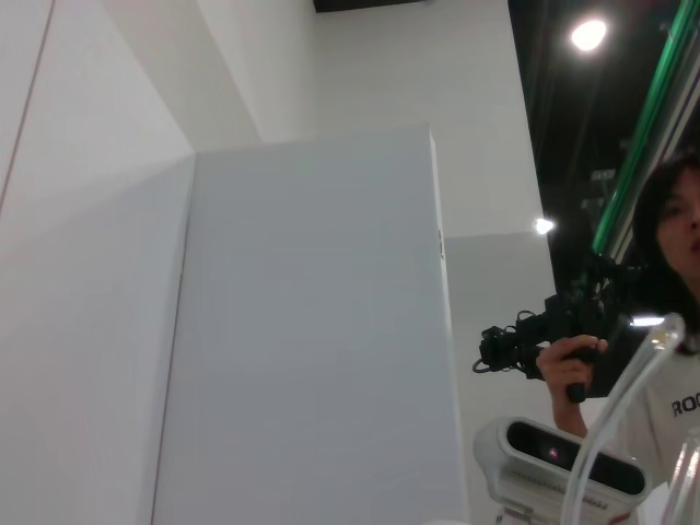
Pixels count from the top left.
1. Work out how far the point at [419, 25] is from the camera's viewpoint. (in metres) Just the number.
2.552
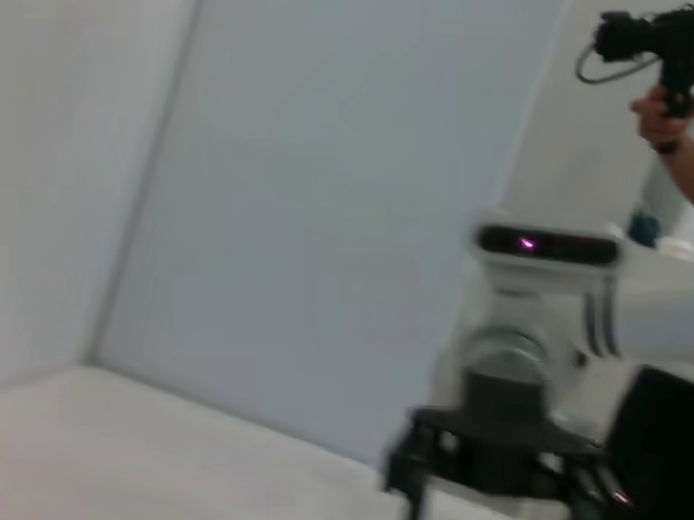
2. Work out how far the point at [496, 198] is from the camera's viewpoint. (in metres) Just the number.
0.825
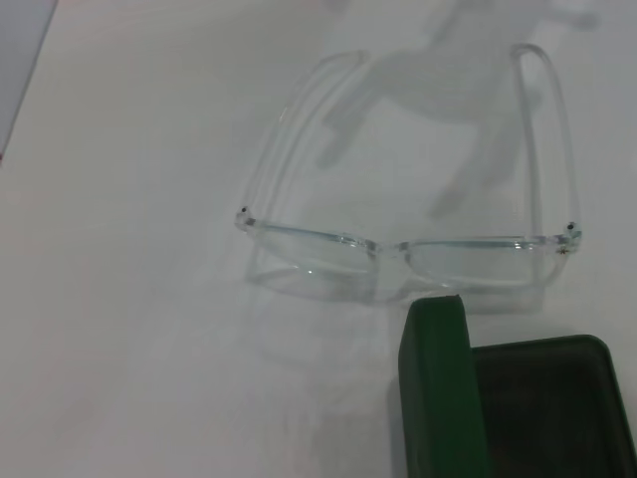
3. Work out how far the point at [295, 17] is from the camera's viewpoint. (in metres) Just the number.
0.393
